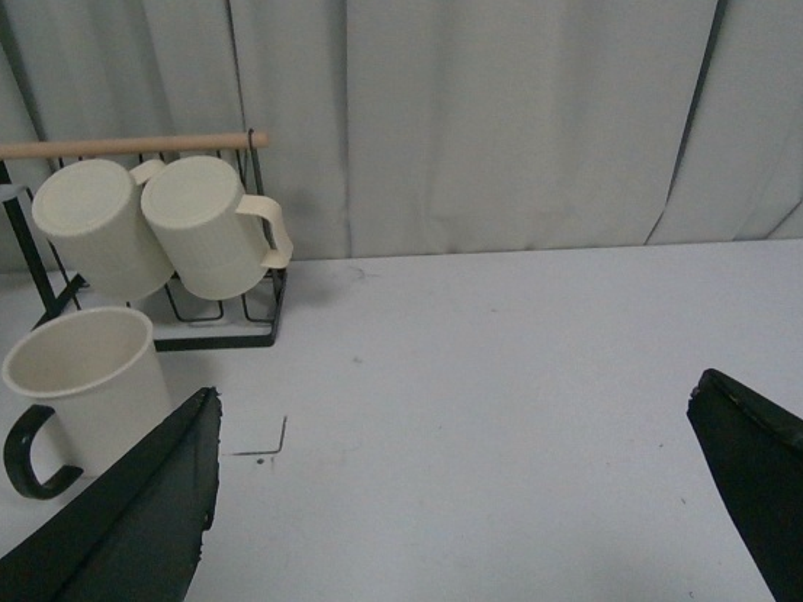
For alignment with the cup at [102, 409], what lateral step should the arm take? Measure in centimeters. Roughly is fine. That's 19 cm to the left.
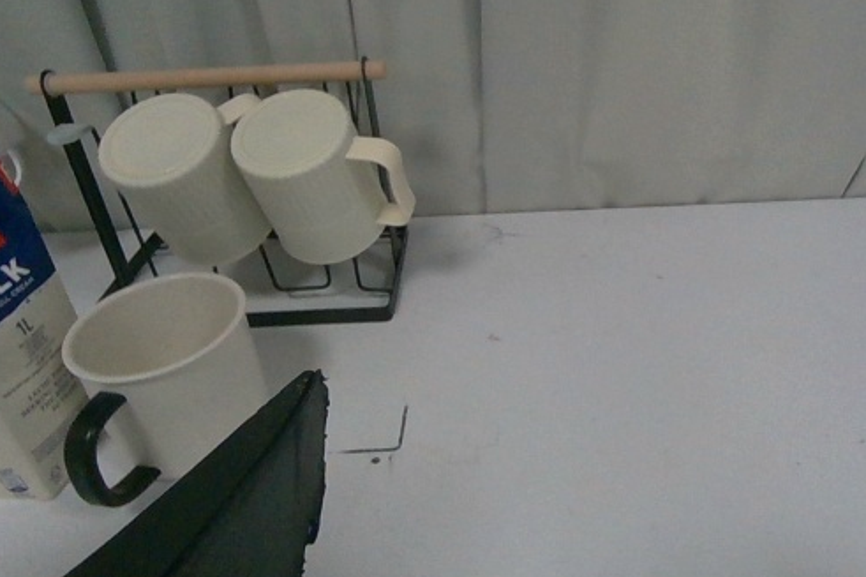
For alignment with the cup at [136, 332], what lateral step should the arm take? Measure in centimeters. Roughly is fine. That's 24 cm to the left.
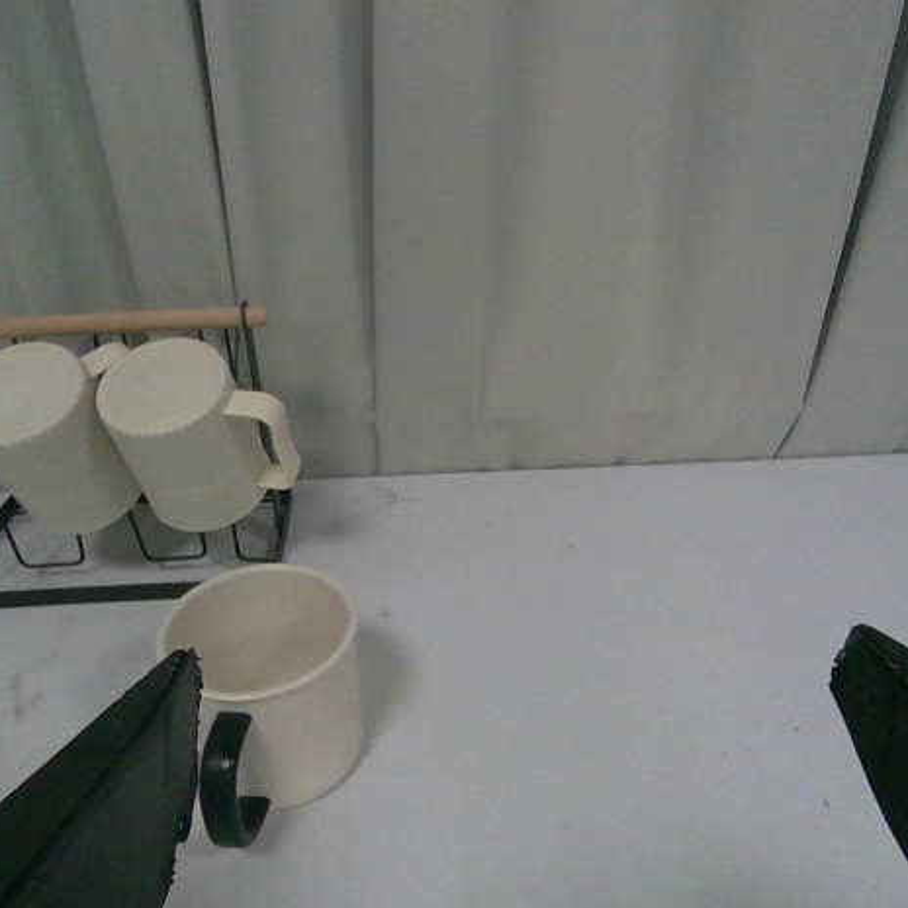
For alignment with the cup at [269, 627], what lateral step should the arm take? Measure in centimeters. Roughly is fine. That's 9 cm to the left.
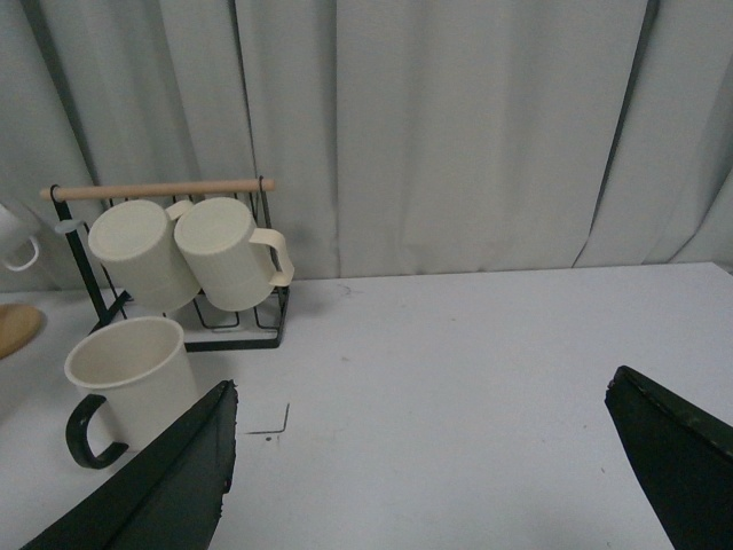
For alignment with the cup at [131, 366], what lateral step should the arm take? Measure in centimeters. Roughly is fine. That's 23 cm to the left.
